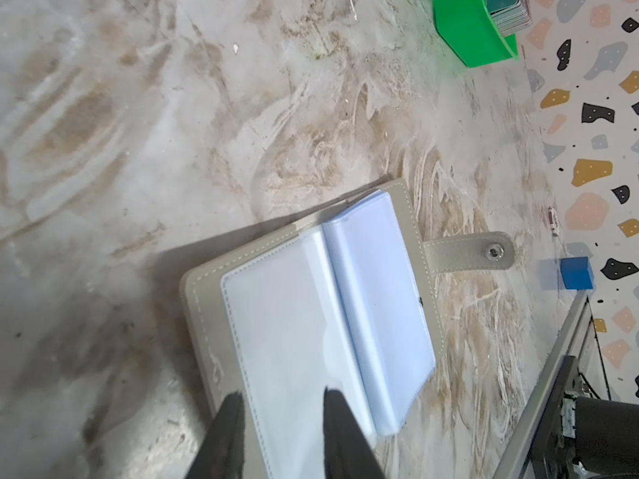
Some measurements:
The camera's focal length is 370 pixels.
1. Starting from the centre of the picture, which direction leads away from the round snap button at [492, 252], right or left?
left
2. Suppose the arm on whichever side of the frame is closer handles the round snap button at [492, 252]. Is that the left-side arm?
no
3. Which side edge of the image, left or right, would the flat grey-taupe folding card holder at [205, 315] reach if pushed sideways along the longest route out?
right
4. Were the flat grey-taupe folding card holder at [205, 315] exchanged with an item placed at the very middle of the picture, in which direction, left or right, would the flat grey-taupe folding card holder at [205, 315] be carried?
right
